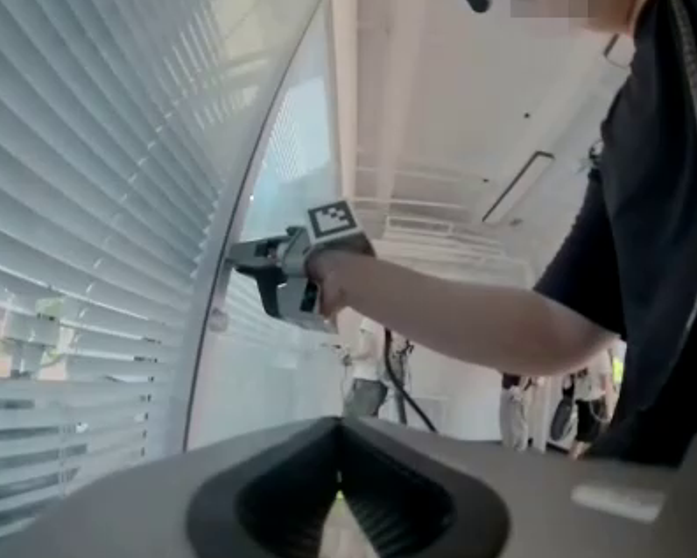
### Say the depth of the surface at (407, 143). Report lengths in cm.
283.4 cm

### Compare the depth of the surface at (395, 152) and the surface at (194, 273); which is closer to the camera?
the surface at (194, 273)

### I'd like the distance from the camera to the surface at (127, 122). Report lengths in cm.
19.2 cm

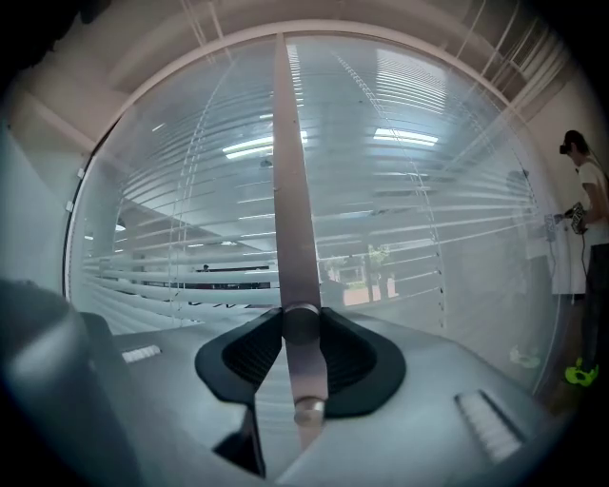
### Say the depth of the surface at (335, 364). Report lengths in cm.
7.4 cm

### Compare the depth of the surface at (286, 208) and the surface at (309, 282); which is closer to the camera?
the surface at (309, 282)

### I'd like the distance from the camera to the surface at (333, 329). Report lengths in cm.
8.1 cm

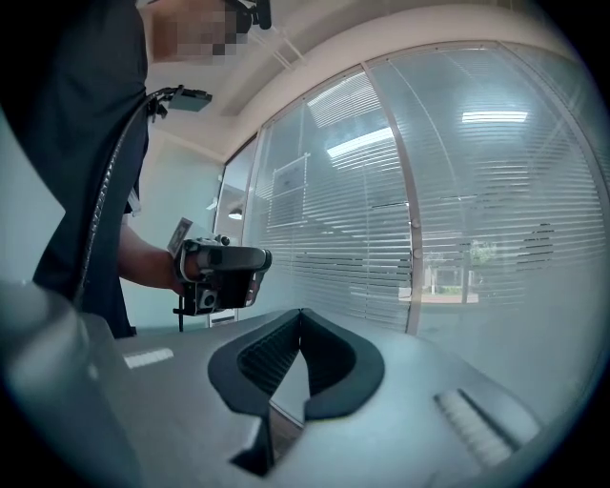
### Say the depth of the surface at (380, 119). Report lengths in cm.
51.5 cm

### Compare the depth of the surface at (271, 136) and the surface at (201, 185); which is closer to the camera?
the surface at (271, 136)

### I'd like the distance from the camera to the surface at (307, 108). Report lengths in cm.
85.3 cm

